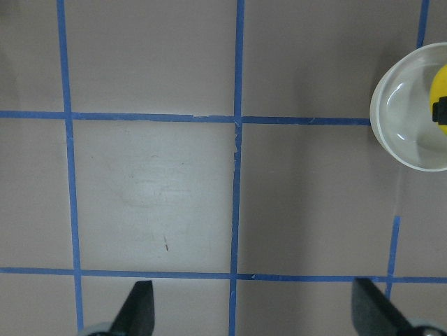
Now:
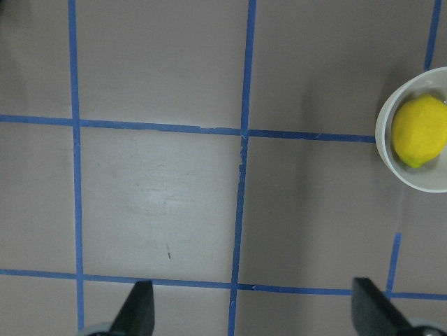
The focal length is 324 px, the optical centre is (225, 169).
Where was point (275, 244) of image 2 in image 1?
[273, 232]
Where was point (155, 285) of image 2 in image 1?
[154, 280]
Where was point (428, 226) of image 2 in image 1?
[427, 208]
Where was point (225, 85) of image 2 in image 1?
[217, 72]
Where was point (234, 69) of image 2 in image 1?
[225, 56]
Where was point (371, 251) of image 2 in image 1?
[371, 236]
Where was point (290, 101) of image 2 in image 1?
[282, 86]
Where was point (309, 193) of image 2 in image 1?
[306, 179]
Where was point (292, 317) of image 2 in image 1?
[294, 306]
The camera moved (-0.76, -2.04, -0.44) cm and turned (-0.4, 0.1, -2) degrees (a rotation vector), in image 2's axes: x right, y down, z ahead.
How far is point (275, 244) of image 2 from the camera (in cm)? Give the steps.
Match in image 1: (273, 232)
Lens distortion: small
Without the rotation = (273, 232) rotated by (0.4, -0.1, 2) degrees = (270, 231)
Disparity in y = 231 - 244 = -13 px
Pixels from centre = 231 - 169 = 62 px
Depth = (focal length × move down - pixels from centre × move ahead) / disparity = (324 × (-2.04) - 62 × (-0.44)) / (-13) = (-660.96 - (-27.28)) / (-13) = -633.68 / (-13) = 48.7 cm
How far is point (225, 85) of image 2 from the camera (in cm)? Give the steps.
Match in image 1: (217, 72)
Lens distortion: small
Without the rotation = (217, 72) rotated by (0.4, -0.1, 2) degrees = (220, 69)
Disparity in y = 69 - 85 = -16 px
Pixels from centre = 69 - 169 = -100 px
Depth = (focal length × move down - pixels from centre × move ahead) / disparity = (324 × (-2.04) - (-100) × (-0.44)) / (-16) = (-660.96 - 44) / (-16) = -704.96 / (-16) = 44.1 cm
